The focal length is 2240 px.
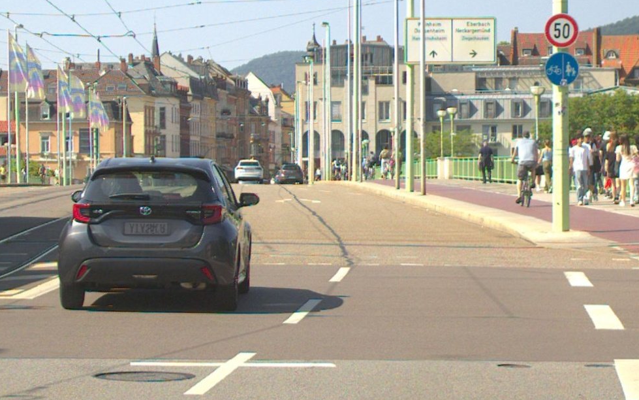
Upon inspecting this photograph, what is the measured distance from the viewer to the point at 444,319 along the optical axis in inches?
805

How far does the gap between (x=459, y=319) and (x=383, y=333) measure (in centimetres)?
151

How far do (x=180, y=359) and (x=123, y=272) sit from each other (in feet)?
14.1

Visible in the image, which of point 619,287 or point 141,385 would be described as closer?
point 141,385

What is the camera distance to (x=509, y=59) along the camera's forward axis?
245ft

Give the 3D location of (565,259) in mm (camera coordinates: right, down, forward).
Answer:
(3443, 827, 31351)

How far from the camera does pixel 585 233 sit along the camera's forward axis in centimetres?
3829

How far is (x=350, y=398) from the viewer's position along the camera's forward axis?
14.3m

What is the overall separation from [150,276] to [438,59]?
5448 cm

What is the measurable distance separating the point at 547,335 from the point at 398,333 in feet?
4.20

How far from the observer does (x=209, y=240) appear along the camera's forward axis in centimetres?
2083

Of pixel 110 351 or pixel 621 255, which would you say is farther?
pixel 621 255

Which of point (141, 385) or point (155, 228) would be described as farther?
point (155, 228)

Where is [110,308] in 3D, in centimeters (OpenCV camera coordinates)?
(-200, 103, 2135)

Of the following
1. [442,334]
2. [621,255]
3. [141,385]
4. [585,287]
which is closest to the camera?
[141,385]

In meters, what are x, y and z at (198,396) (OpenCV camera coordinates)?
(-0.77, 1.25, 14.32)

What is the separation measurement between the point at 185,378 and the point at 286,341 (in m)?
2.90

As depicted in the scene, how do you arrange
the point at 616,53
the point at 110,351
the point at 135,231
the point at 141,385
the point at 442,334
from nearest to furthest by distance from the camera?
the point at 141,385 → the point at 110,351 → the point at 442,334 → the point at 135,231 → the point at 616,53

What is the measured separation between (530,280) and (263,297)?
4.77m

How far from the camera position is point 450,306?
22.4 metres

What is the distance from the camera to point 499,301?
23188 mm

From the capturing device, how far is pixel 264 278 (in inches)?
1019

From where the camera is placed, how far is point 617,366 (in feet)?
53.8
